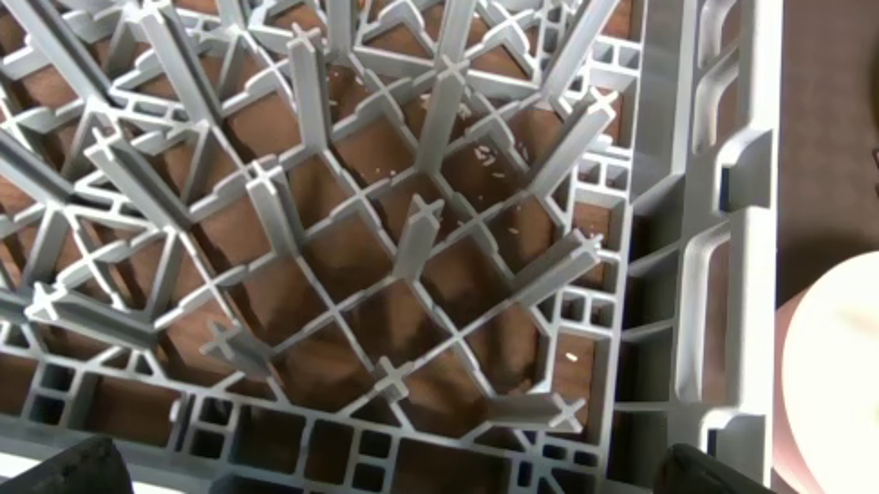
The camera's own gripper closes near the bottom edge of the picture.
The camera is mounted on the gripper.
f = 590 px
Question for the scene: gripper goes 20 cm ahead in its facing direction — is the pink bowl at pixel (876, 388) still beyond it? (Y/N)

N

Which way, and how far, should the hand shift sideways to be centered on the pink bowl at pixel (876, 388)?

right 17 cm

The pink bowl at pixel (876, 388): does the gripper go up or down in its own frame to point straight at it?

down

